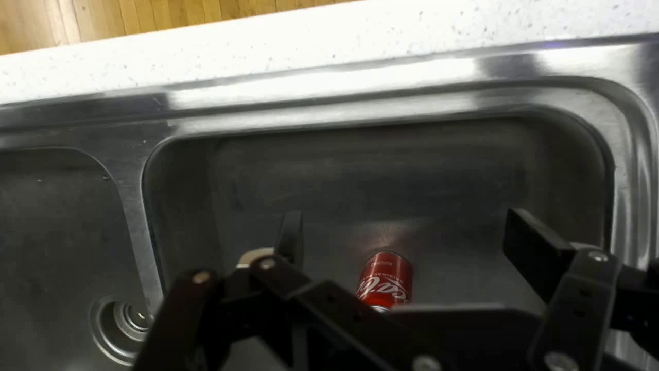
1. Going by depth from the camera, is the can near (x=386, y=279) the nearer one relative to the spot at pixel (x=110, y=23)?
Yes
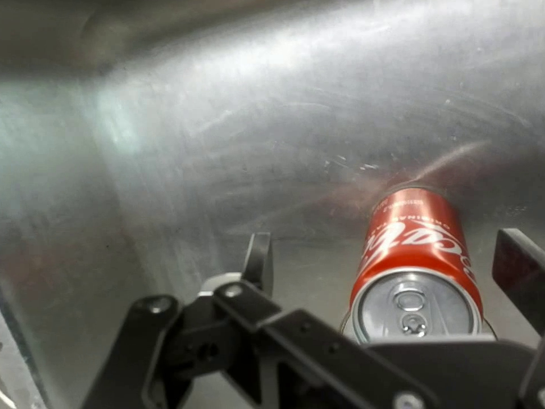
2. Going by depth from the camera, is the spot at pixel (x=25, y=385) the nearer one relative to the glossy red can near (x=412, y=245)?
No
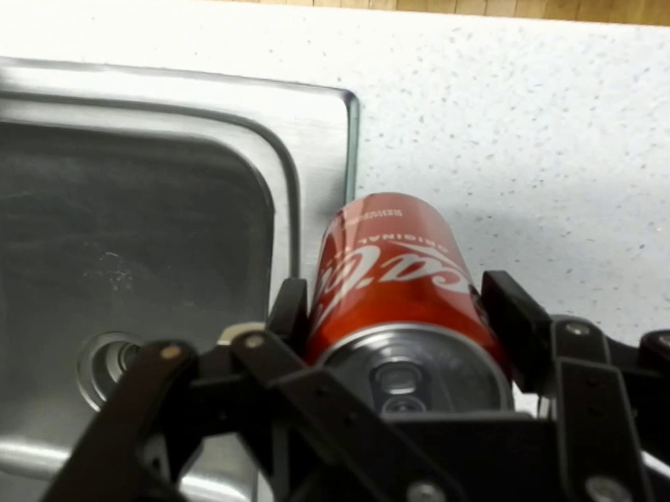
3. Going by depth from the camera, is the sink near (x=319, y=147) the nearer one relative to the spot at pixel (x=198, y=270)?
Yes
